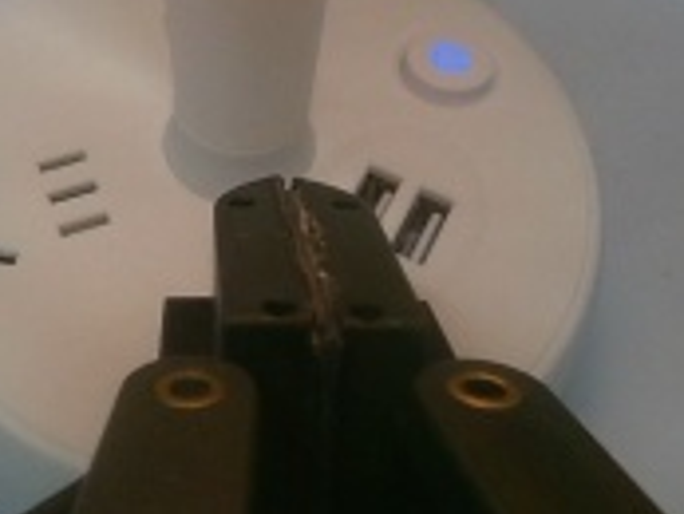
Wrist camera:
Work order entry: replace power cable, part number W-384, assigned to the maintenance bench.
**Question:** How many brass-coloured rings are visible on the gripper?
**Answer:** Two

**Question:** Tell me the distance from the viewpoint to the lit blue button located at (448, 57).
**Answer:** The depth is 15.1 centimeters.

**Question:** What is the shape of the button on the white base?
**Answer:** Round

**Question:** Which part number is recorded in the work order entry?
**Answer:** W-384

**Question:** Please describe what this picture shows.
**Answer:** A dark robotic gripper with its jaws together is positioned over a round white base that has an upright column, several slots and ports, and an illuminated button.

